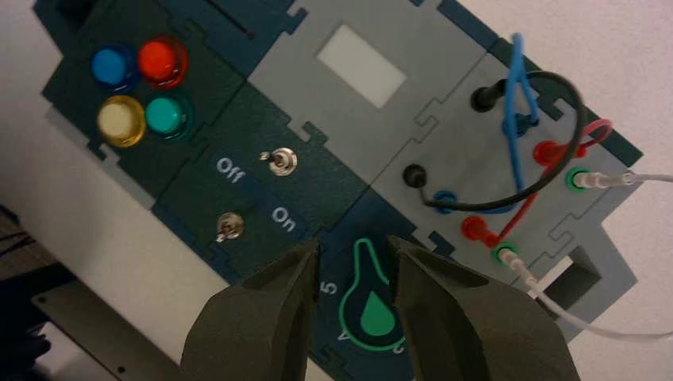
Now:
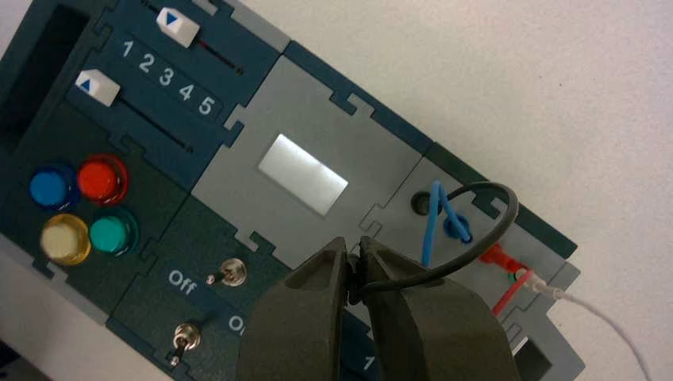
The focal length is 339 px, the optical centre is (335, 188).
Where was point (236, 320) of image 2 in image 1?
[281, 211]
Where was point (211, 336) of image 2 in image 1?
[254, 226]
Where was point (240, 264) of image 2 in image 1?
[289, 154]
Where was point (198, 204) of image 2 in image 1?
[253, 91]
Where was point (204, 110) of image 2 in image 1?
out of view
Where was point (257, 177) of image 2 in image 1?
[316, 66]
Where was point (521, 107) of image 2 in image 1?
[580, 38]
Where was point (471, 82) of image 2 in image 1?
[530, 10]
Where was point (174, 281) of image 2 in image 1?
[223, 168]
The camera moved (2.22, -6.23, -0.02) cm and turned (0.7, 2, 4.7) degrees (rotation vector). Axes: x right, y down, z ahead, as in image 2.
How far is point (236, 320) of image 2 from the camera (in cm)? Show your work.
In image 1: (281, 211)
Lens distortion: small
Corrected for the turn = (281, 211) rotated by (-0.7, -2, -4.7) degrees = (271, 220)
Shift in y = 220 - 320 = -100 px
Pixels from centre = 220 - 188 = 32 px
Depth = (focal length × move down - pixels from centre × move ahead) / shift = (339 × (-6.23) - 32 × (-0.02)) / (-100) = (-2111.97 - (-0.64)) / (-100) = -2111.33 / (-100) = 21.1 cm
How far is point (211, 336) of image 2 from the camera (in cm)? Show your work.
In image 1: (254, 226)
Lens distortion: small
Corrected for the turn = (254, 226) rotated by (-0.7, -2, -4.7) degrees = (245, 238)
Shift in y = 238 - 336 = -98 px
Pixels from centre = 238 - 188 = 50 px
Depth = (focal length × move down - pixels from centre × move ahead) / shift = (339 × (-6.23) - 50 × (-0.02)) / (-98) = (-2111.97 - (-1)) / (-98) = -2110.97 / (-98) = 21.5 cm
